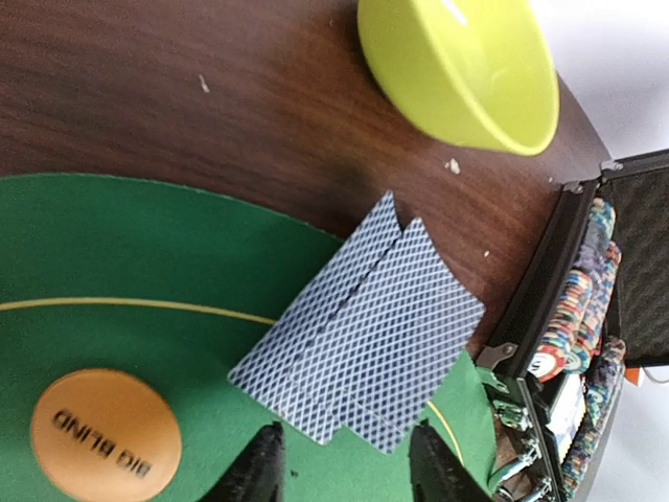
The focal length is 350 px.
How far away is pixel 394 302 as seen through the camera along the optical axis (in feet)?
0.440

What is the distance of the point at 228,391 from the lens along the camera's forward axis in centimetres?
10.7

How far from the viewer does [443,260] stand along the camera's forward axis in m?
0.170

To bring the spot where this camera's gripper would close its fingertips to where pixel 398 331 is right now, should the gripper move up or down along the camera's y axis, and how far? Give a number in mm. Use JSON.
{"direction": "up", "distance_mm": 25}

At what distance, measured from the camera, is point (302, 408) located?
0.116 metres

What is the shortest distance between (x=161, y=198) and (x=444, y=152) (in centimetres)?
13.5

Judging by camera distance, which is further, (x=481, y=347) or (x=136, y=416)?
(x=481, y=347)

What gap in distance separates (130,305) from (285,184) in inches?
2.58

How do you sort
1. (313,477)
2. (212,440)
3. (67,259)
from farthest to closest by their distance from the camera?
(313,477) > (212,440) > (67,259)

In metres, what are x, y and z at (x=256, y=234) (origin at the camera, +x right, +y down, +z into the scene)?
(-0.029, -0.009, 0.112)

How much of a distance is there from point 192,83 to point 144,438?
11.4cm

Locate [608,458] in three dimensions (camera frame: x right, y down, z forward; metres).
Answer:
(0.614, 0.458, 0.567)

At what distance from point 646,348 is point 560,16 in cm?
40.7

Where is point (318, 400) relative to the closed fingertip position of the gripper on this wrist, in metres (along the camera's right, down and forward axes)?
(-0.010, -0.003, 0.025)

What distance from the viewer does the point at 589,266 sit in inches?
8.22

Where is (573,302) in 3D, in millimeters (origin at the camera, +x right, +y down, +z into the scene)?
(151, 27, 197)

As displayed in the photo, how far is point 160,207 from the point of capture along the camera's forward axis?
3.70 inches

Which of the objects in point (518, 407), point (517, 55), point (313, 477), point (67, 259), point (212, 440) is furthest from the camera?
point (518, 407)

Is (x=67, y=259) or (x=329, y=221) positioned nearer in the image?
(x=67, y=259)

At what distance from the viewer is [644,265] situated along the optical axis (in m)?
0.275

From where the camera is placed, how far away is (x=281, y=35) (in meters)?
0.115

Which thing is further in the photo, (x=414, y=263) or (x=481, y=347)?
(x=481, y=347)

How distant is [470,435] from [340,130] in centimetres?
19.0

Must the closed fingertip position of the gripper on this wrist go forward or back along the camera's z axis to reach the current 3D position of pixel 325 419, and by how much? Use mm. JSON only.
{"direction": "forward", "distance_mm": 26}

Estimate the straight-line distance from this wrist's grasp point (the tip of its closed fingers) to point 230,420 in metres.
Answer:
0.042

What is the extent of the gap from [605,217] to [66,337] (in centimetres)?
33.9

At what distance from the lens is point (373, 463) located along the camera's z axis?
0.147 metres
